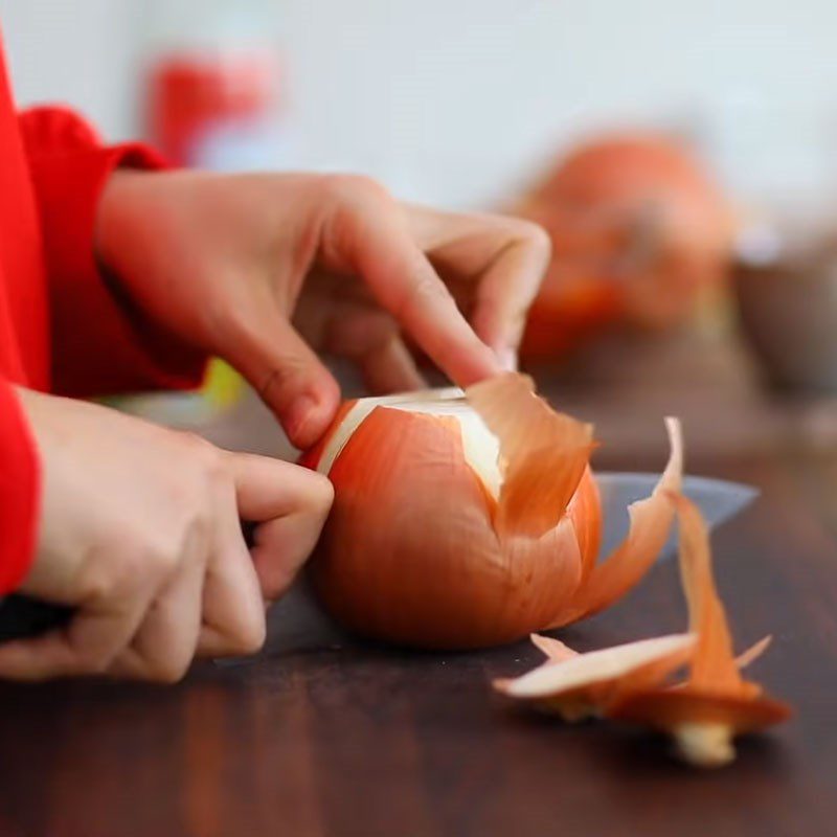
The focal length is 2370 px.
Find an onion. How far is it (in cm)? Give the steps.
Position in the image: (472, 519)
Opposite edges: (331, 516), (670, 522)
Span in the image = √((670 - 331)² + (522 - 516)²) = 339 px
Physical span ≈ 9.5 cm
Distance = focal length × physical span / span in the image = 2370 × 9.5 / 339 = 66.4 cm
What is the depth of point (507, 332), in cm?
74.6
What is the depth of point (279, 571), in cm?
65.8
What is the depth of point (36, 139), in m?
0.82
